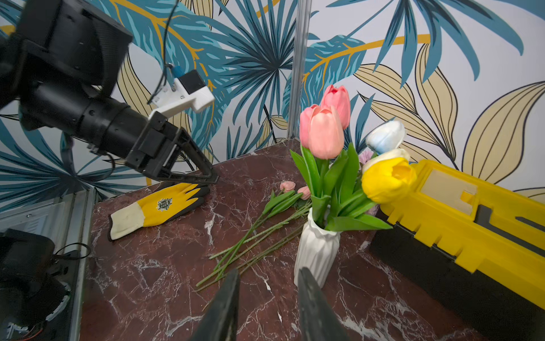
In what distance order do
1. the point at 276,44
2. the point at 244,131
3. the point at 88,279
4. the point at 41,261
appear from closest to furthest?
1. the point at 41,261
2. the point at 88,279
3. the point at 276,44
4. the point at 244,131

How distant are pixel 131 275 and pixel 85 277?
3.47 inches

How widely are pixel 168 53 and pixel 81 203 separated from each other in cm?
45.3

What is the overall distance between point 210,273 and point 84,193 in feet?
1.535

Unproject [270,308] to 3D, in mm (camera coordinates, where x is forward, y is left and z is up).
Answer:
(352, -4, -241)

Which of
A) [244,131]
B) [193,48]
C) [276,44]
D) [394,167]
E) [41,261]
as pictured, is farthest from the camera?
[244,131]

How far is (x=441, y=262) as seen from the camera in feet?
1.020

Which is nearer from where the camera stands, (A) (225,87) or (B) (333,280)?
(B) (333,280)

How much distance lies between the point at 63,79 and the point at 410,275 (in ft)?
1.987

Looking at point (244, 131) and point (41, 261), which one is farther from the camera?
point (244, 131)

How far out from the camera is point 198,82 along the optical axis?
0.268m

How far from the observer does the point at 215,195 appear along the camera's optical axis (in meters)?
0.568

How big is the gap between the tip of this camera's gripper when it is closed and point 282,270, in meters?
0.346

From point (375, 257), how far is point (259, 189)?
1.102 feet

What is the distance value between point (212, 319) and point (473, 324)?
50.5cm

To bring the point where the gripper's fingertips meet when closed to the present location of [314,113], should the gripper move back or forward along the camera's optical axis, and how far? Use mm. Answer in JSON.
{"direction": "forward", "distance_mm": 80}

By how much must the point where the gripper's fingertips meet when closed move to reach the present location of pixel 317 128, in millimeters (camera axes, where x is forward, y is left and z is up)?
(78, -44, 84)

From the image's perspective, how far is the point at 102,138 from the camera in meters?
0.212

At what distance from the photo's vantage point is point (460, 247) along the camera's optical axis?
285mm

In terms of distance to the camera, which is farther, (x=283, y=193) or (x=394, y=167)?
(x=283, y=193)

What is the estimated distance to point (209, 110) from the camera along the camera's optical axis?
25.24 inches

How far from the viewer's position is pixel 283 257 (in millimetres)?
428

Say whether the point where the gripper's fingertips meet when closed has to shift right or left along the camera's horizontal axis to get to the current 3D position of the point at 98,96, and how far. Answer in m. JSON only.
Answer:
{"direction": "left", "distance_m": 0.189}

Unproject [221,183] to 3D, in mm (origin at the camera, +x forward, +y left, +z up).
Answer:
(606, 146, -45)

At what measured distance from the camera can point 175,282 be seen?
382 millimetres

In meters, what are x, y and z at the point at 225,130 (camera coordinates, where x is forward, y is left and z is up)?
(0.712, 0.158, 0.131)

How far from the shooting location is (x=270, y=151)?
0.754m
